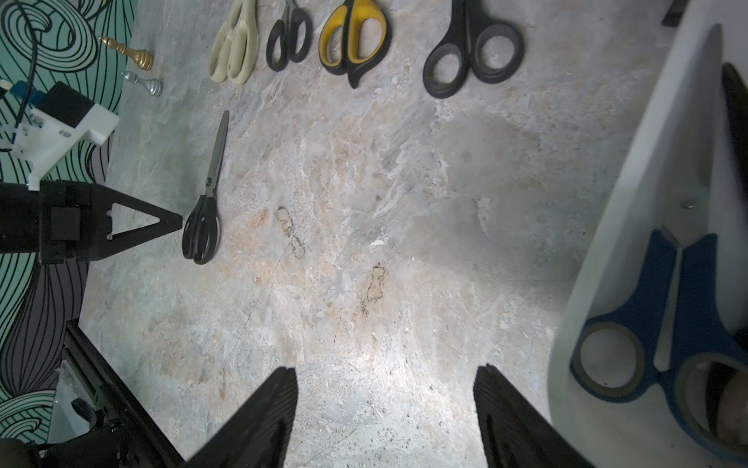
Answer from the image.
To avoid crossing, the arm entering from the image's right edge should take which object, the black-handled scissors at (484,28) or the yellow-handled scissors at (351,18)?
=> the black-handled scissors
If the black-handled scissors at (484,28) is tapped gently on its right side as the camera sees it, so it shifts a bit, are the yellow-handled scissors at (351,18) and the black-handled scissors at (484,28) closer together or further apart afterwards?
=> closer together
